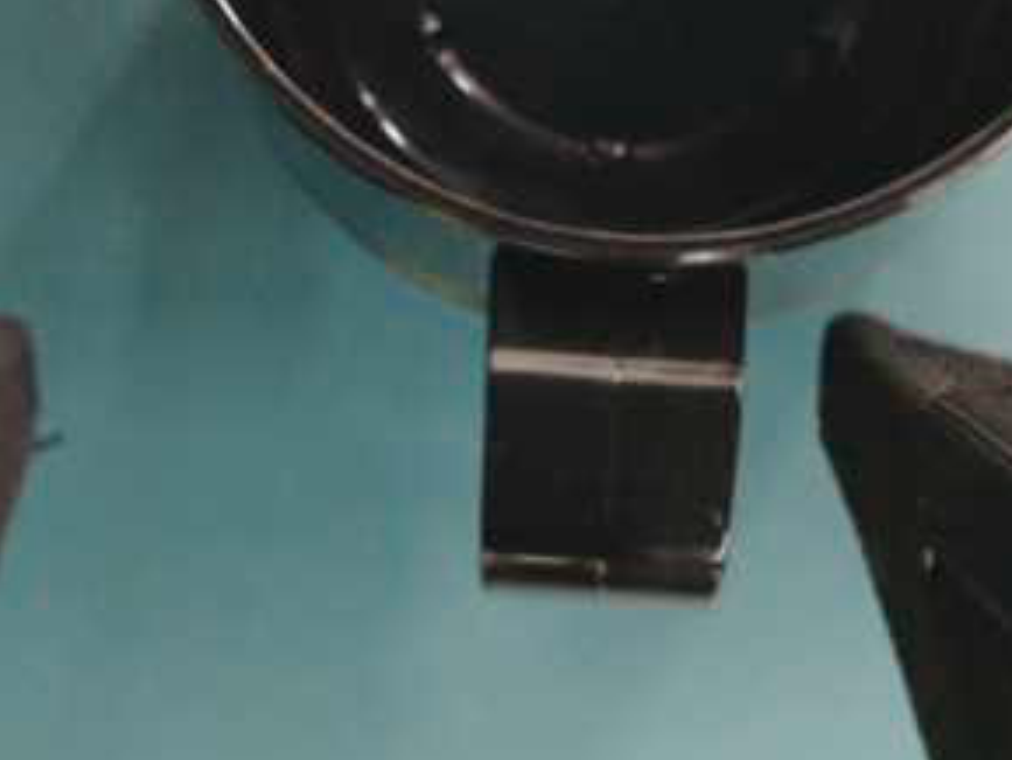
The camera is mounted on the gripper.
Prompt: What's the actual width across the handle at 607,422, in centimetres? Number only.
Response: 1.7

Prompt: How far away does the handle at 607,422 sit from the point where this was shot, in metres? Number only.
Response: 0.145

